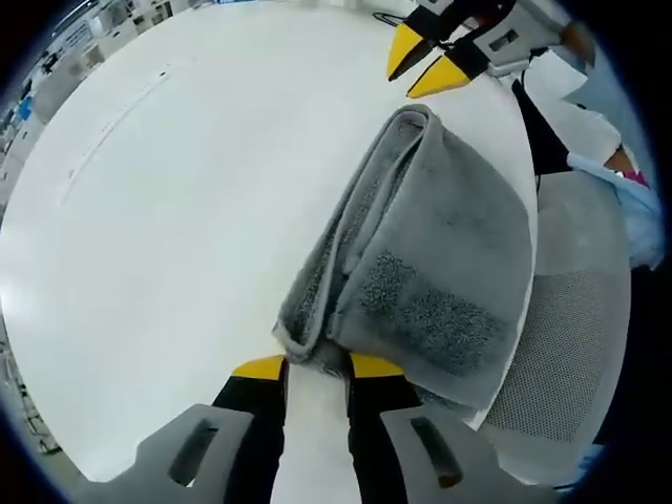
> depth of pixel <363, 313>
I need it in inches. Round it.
About 5 in.
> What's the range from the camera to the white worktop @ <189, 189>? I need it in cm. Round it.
Roughly 15 cm.
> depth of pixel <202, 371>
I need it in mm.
About 120 mm from the camera.
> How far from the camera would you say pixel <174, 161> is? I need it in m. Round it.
That's 0.15 m.
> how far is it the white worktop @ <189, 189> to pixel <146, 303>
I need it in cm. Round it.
Approximately 9 cm.
